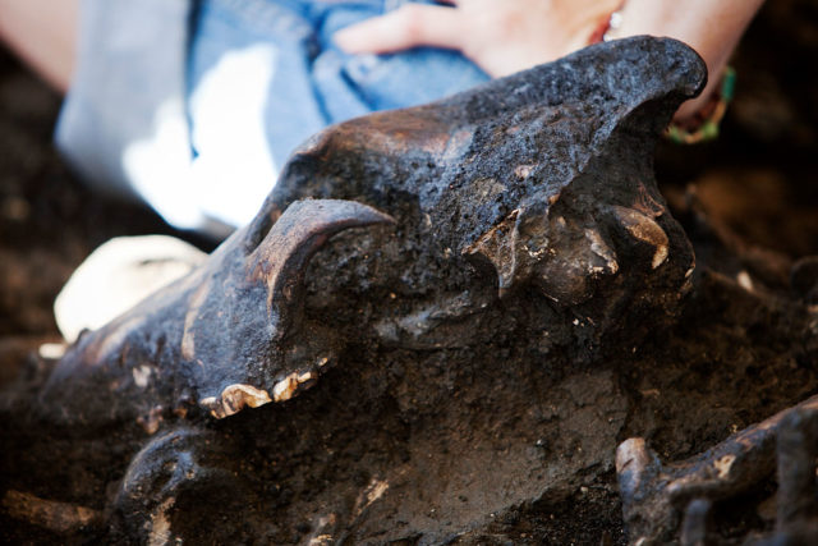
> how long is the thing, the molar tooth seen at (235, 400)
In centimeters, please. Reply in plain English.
A ruler laid along the molar tooth seen at (235, 400) would read about 2.7 cm.
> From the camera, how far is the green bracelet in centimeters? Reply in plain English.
The estimated depth of the green bracelet from the camera is 62.3 cm.
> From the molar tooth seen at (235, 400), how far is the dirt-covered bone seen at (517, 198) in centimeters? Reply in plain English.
The molar tooth seen at (235, 400) and the dirt-covered bone seen at (517, 198) are 13.7 cm apart.
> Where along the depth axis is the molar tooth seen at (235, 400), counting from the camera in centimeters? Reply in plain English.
The depth of the molar tooth seen at (235, 400) is 47.5 cm.
